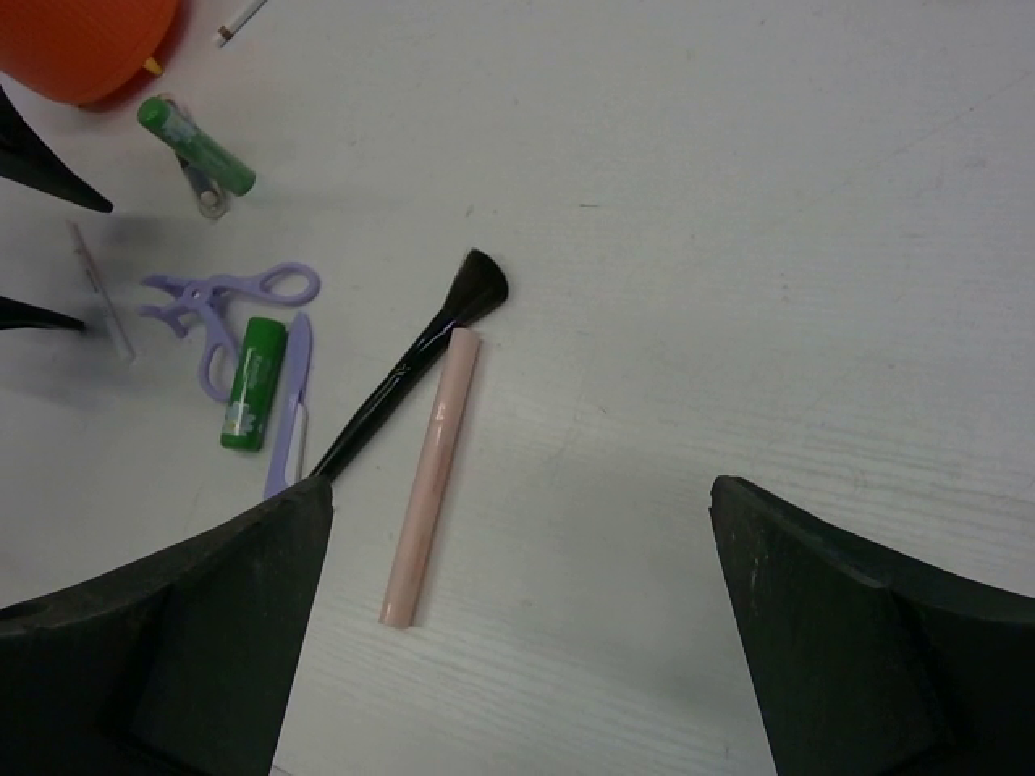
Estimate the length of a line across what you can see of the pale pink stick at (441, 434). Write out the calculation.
True span ≈ 12.7 cm
Edge pixels: (394, 625), (468, 330)
Span in pixels = √((468 - 394)² + (625 - 330)²) = 304 px
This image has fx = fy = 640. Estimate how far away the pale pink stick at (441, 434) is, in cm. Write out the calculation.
Depth = focal length × true span / span in pixels = 640 × 12.7 / 304 = 26.7 cm
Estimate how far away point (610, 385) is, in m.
0.260
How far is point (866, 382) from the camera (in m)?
0.224
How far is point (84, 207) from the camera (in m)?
0.452
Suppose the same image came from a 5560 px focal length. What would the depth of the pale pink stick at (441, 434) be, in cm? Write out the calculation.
Depth = focal length × true span / span in pixels = 5560 × 12.7 / 304 = 232.3 cm
